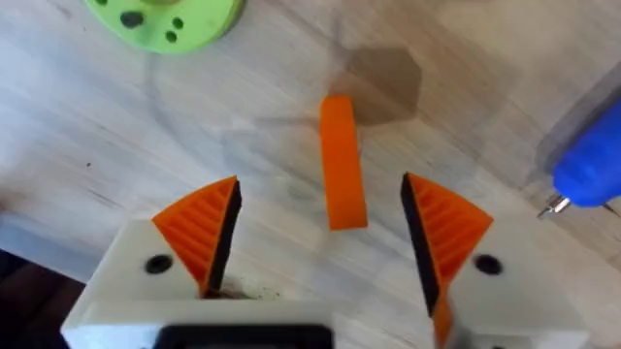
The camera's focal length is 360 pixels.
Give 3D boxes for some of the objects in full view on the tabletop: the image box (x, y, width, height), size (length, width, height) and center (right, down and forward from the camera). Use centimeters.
- orange rectangular block: [319, 96, 49, 134]; [3.9, 1.9, 8.8]; [1.7, -1.4, 20.5] cm

